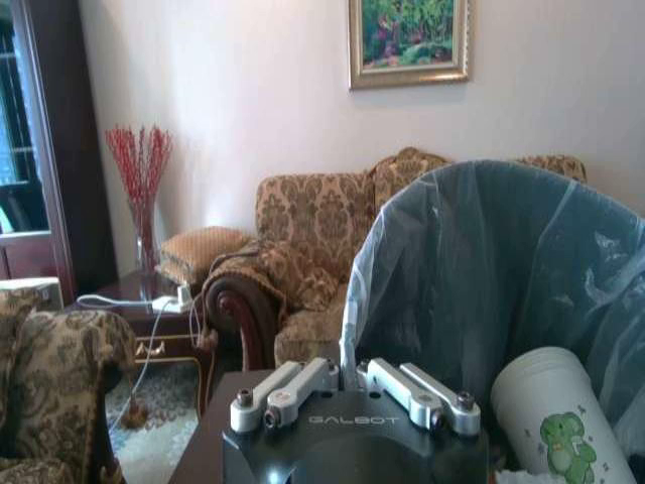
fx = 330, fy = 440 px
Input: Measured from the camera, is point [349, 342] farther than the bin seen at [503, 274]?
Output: No.
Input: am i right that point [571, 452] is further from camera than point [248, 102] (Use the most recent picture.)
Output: No.
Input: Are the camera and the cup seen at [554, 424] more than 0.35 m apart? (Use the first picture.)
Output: No.
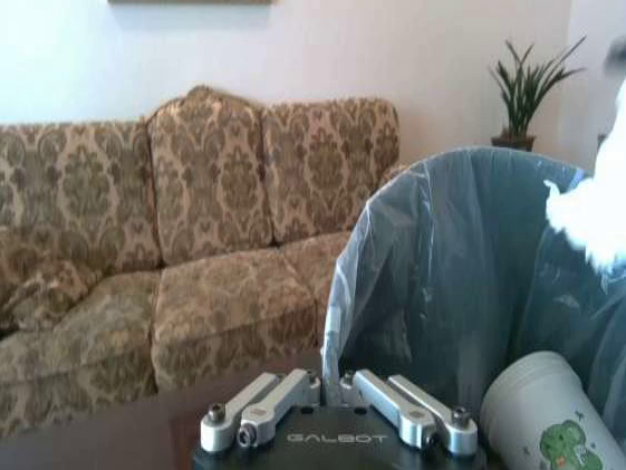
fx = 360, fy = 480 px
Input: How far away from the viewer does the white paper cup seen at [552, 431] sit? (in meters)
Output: Maybe 0.22 m.
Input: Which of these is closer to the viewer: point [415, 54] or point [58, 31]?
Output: Point [58, 31] is in front.
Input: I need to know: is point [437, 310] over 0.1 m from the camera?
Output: Yes.
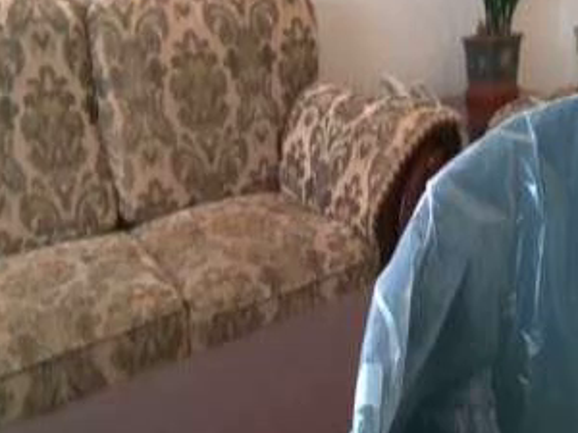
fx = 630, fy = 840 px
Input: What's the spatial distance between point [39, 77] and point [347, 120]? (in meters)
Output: Close to 0.89 m.
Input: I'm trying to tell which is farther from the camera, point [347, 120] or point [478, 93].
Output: Point [478, 93], it's more distant.
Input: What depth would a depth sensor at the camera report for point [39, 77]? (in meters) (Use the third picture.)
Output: Roughly 1.85 m.
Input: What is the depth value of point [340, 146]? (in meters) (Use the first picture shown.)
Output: 2.29 m or so.
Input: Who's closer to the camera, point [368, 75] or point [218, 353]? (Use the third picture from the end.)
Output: Looks like point [218, 353].
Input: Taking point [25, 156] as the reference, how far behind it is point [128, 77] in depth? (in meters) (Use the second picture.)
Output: 0.34 m more distance.
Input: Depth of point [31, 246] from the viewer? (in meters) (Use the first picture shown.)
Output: 2.03 m from the camera.
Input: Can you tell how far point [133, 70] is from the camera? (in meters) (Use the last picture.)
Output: It's roughly 1.94 m from the lens.
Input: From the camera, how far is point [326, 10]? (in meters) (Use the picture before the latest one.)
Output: About 2.09 m from the camera.
